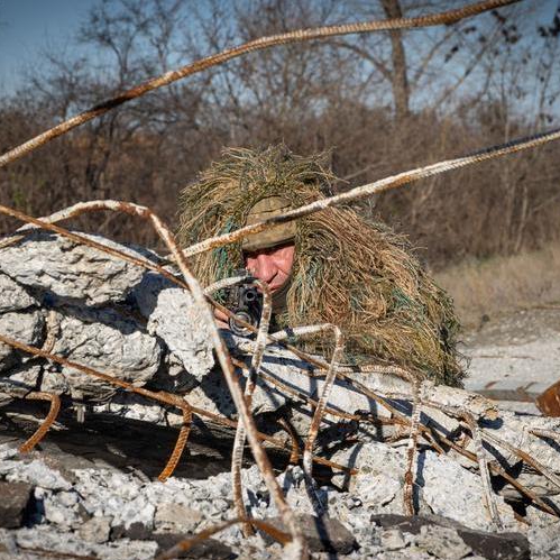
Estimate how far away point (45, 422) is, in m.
2.885
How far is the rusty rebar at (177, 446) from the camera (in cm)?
294.8
